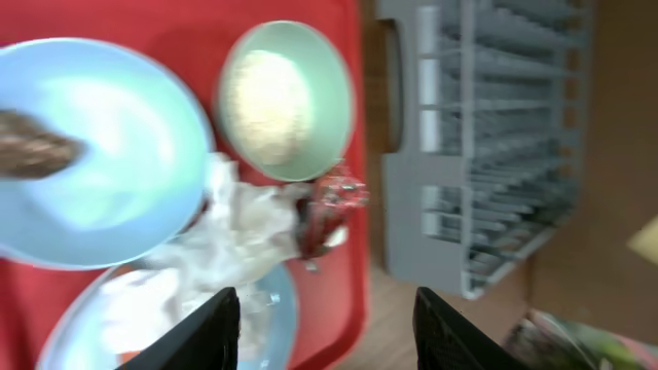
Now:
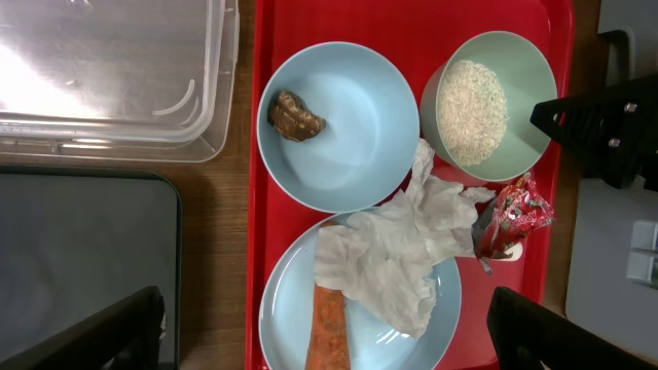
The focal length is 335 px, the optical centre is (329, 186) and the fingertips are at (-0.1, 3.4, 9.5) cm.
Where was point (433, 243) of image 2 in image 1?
[254, 258]
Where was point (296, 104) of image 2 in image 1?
[17, 130]
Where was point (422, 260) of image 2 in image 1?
[243, 283]
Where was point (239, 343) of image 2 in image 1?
out of view
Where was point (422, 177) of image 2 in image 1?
[225, 194]
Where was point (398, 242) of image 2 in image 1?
[213, 269]
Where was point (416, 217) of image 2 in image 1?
[229, 237]
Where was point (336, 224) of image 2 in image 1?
[130, 268]
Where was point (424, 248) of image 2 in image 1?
[244, 266]
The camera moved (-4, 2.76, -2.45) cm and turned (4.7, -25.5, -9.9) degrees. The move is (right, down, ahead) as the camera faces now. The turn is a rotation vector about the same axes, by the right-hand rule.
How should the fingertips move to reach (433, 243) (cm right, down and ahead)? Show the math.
Same point in image 1: (254, 258)
Lens distortion: small
With the camera's turn undone = (254, 258) rotated by (-4.7, 25.5, 9.9) degrees = (391, 286)
Shift in y = 286 - 243 = 43 px
Pixels from centre = 286 - 186 = 100 px
Depth = (focal length * move down - pixels from centre * move ahead) / shift = (335 * 2.76 - 100 * (-2.45)) / 43 = (924.6 - (-245)) / 43 = 1169.6 / 43 = 27.2 cm
Right of the camera = (x - centre x) * depth / focal length = (433 - 329) * 27.2 / 335 = 8.4 cm
Down from the camera = (y - centre y) * depth / focal length = (243 - 186) * 27.2 / 335 = 4.6 cm
From the fingertips = (right, down, depth) - fingertips = (8.4, 4.6, 27.2) - (-0.1, 3.4, 9.5) = (8.5, 1.2, 17.7) cm
If I closed now, would that point be between the fingertips? no
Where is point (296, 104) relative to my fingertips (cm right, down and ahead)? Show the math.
Same point in image 1: (17, 130)
Lens distortion: small
With the camera's turn undone = (17, 130) rotated by (-4.7, 25.5, 9.9) degrees = (233, 139)
Shift in x = 233 - 296 = -63 px
Pixels from centre = 233 - 329 = -96 px
Depth = (focal length * move right - pixels from centre * move ahead) / shift = (335 * (-4) - (-96) * (-2.45)) / (-63) = (-1340 - 235.2) / (-63) = -1575.2 / (-63) = 25.0 cm
Right of the camera = (x - centre x) * depth / focal length = (296 - 329) * 25.0 / 335 = -2.5 cm
Down from the camera = (y - centre y) * depth / focal length = (104 - 186) * 25.0 / 335 = -6.1 cm
From the fingertips = (right, down, depth) - fingertips = (-2.5, -6.1, 25.0) - (-0.1, 3.4, 9.5) = (-2.4, -9.5, 15.5) cm
If I closed now, would that point be between the fingertips? no
